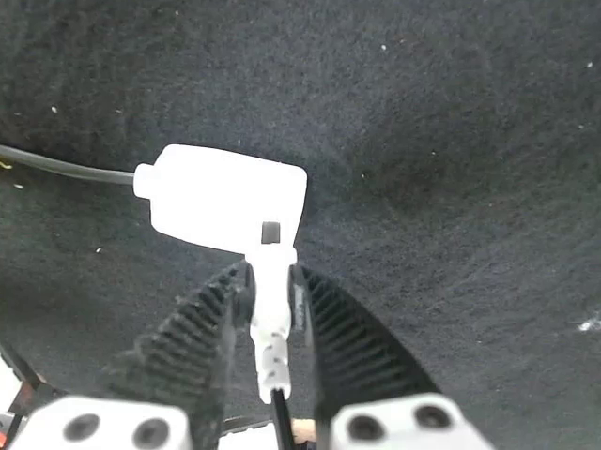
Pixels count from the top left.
Find the distance between the spot at pixel column 366, row 320 and the spot at pixel column 328, row 343. I need it in mm. Tell me briefly. Answer: Close to 13 millimeters.
quick q: the spot at pixel column 328, row 343 under 54 millimeters from the cam? Return a boolean. Answer: false
How far from the camera would you say the white two-prong plug @ column 269, row 314 is (mm)? Tell me briefly. Answer: Somewhere near 124 millimeters.
Find the difference in distance from the camera, the spot at pixel column 433, row 216 versus the spot at pixel column 366, row 320. I need it in mm. Answer in a sentence. Answer: The spot at pixel column 433, row 216 is farther by 53 millimeters.
depth of the spot at pixel column 470, row 407
I need it in mm. Tell me briefly. Answer: Roughly 234 millimeters.
How far back from the lens is the spot at pixel column 303, row 376 (mm)? Tell me briefly. Answer: Around 222 millimeters.
